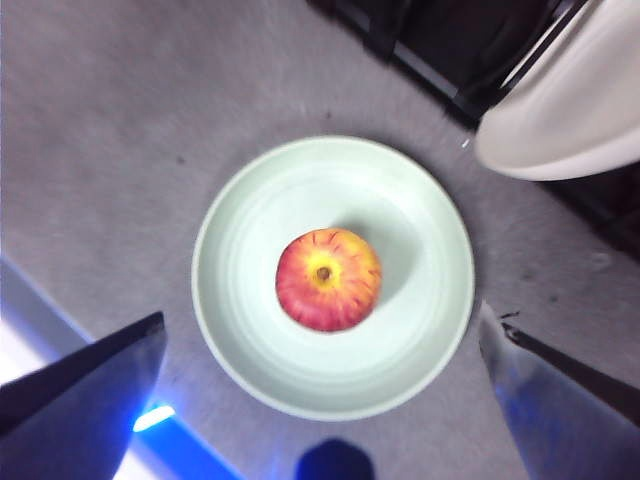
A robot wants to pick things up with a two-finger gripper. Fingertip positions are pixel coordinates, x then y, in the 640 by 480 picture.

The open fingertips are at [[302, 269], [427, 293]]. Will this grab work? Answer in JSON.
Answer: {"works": false, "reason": "finger_hits_object"}

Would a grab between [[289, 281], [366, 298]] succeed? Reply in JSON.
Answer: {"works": false, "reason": "too_narrow"}

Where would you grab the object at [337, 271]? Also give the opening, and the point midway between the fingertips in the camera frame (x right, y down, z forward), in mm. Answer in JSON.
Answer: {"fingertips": [[293, 224], [367, 334]], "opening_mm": 89, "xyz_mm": [2, 27, 302]}

